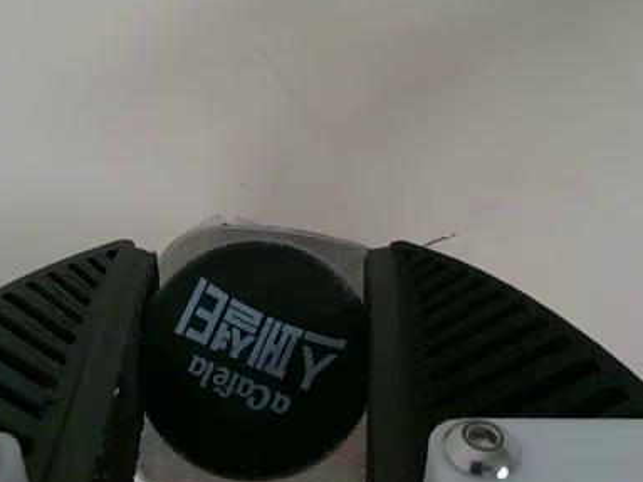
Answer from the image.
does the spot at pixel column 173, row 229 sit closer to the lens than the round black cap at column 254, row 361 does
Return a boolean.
False
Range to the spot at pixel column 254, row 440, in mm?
105 mm
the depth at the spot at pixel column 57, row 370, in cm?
8.8 cm
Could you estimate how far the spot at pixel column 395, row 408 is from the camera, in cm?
8.4 cm
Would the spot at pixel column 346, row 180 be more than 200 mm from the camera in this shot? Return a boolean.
True
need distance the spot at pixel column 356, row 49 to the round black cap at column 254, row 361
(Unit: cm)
23.0 cm
